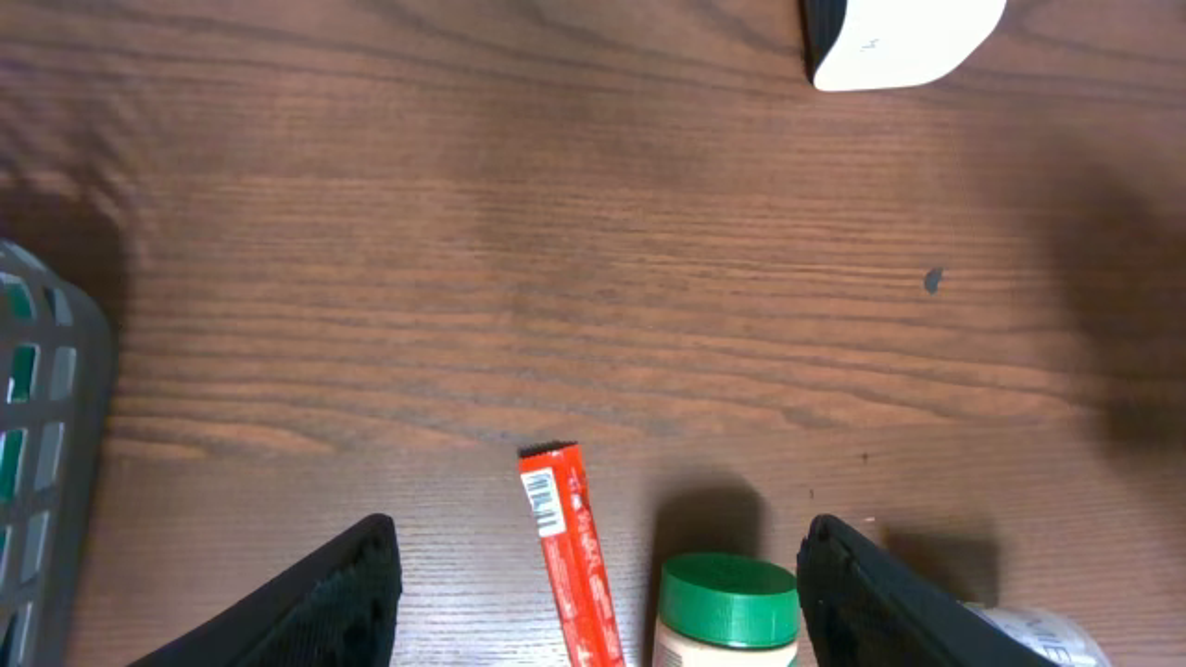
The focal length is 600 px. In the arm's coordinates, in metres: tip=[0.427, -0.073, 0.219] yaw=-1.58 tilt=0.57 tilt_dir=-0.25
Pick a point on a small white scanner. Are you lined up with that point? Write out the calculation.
Small white scanner: pixel (886, 43)
Going straight down, the gripper lands at: (530, 437)
Offset right in the image ≈ 0.174 m
Offset up in the image ≈ 0.203 m
Image right, in the arm's axes = (cos(yaw), sin(yaw)) = (cos(-1.58), sin(-1.58)) = (-0.009, -1.000)
Image up, in the arm's axes = (-sin(yaw), cos(yaw)) = (1.000, -0.009)
Move = offset right × image right + offset up × image up = 0.174 × (-0.009, -1.000) + 0.203 × (1.000, -0.009) = (0.201, -0.176) m
New position = tip + move = (0.427, -0.073) + (0.201, -0.176) = (0.628, -0.249) m
Distance to move = √(0.201² + (-0.176)²) = 0.267 m
Lined up (within 0.02 m)? 0.267 ≥ 0.02, so no
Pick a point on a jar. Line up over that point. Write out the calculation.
Jar: pixel (727, 623)
Going straight down, the gripper lands at: (530, 437)
Offset right in the image ≈ 0.084 m
Offset up in the image ≈ -0.076 m
Image right, in the arm's axes = (cos(yaw), sin(yaw)) = (cos(-1.58), sin(-1.58)) = (-0.009, -1.000)
Image up, in the arm's axes = (-sin(yaw), cos(yaw)) = (1.000, -0.009)
Move = offset right × image right + offset up × image up = 0.084 × (-0.009, -1.000) + (-0.076) × (1.000, -0.009) = (-0.077, -0.083) m
New position = tip + move = (0.427, -0.073) + (-0.077, -0.083) = (0.350, -0.156) m
Distance to move = √((-0.077)² + (-0.083)²) = 0.113 m
Already lined up (within 0.02 m)? 0.113 ≥ 0.02, so no
